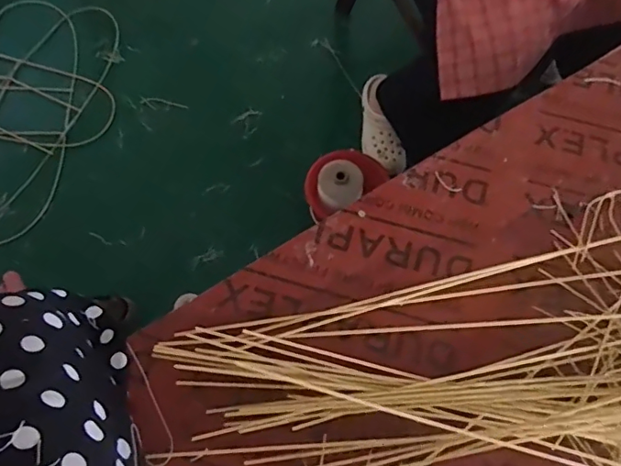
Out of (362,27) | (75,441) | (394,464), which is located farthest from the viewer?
(362,27)

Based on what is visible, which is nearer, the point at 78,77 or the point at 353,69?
the point at 78,77

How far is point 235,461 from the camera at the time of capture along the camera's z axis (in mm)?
525

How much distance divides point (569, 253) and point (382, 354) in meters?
0.233

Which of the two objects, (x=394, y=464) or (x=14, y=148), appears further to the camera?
(x=14, y=148)

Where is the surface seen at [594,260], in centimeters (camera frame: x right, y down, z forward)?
(30.9, 3.1, 62.5)

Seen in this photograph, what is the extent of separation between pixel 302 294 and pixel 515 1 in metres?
0.687

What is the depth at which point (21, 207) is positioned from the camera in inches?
52.32

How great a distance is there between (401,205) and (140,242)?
2.990 ft

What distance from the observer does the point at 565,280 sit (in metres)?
0.618

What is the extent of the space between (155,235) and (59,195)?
0.864 feet

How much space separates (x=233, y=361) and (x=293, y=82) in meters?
1.114

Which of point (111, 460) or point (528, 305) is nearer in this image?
point (111, 460)

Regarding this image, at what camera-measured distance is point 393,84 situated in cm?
131.9

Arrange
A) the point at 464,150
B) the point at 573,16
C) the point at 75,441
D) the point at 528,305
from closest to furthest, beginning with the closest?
the point at 75,441 < the point at 528,305 < the point at 464,150 < the point at 573,16

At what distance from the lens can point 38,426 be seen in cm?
41.7

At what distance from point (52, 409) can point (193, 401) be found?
0.483 ft

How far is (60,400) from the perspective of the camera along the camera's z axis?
0.438 m

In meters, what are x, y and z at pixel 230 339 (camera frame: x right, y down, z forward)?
(-0.085, 0.113, 0.567)

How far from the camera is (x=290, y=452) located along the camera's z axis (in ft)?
1.750

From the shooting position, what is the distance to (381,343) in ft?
1.919

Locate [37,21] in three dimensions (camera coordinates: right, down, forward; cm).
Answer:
(-79.9, -61.4, 156.5)

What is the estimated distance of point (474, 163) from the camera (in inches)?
26.61
